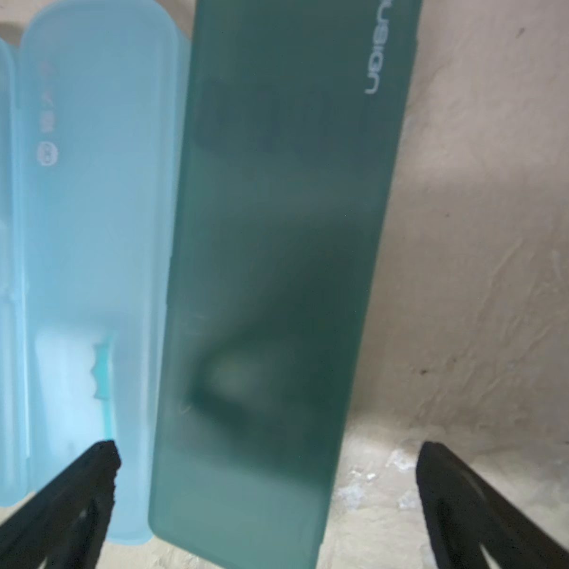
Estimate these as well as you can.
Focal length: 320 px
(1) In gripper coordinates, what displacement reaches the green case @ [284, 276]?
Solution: In the end effector's own frame, reaching the green case @ [284, 276] takes a move of 5 mm right, 40 mm up and 38 mm forward.
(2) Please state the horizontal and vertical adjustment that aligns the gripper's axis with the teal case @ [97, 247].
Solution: The sideways and vertical offset from the gripper's axis to the teal case @ [97, 247] is 73 mm left and 40 mm up.
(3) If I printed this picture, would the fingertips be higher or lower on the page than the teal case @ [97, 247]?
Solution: In the picture, the fingertips appear lower than the teal case @ [97, 247].
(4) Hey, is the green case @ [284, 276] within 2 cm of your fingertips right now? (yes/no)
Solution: No
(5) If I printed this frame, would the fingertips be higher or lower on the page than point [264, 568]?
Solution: In the frame, the fingertips appear higher than point [264, 568].
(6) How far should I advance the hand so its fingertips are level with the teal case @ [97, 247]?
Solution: That'd be 64 mm.
